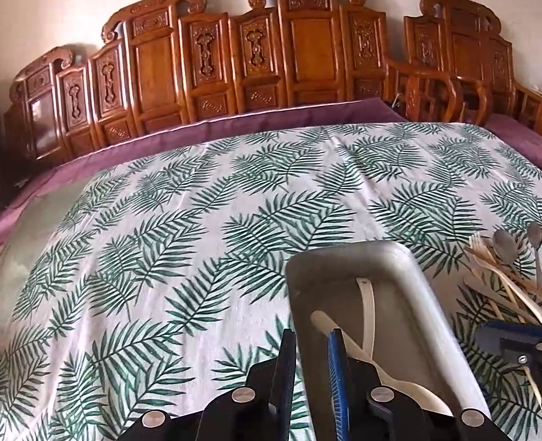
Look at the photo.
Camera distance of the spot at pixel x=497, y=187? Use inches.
17.0 inches
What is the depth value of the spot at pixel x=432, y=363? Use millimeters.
211 millimeters
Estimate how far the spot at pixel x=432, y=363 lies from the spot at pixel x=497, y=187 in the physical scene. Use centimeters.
40.9 centimeters
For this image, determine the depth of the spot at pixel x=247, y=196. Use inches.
18.5 inches
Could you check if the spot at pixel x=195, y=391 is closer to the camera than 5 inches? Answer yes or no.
No
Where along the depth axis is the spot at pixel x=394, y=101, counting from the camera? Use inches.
44.5 inches
